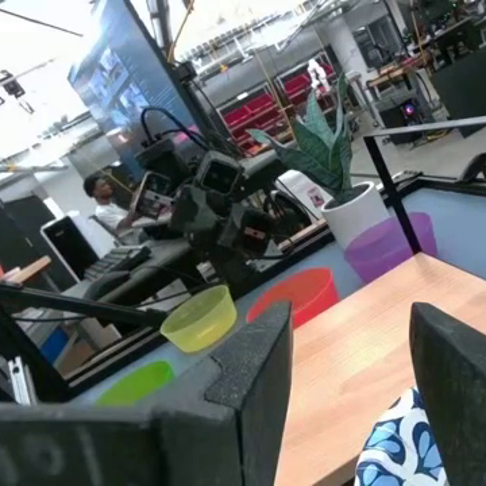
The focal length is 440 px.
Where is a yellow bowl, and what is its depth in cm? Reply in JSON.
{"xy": [200, 321], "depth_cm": 64.1}
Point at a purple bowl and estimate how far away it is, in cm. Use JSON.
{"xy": [377, 251], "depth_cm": 58.2}
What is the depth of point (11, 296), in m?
0.69
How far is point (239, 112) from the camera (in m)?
4.04
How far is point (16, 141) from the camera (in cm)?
373.0
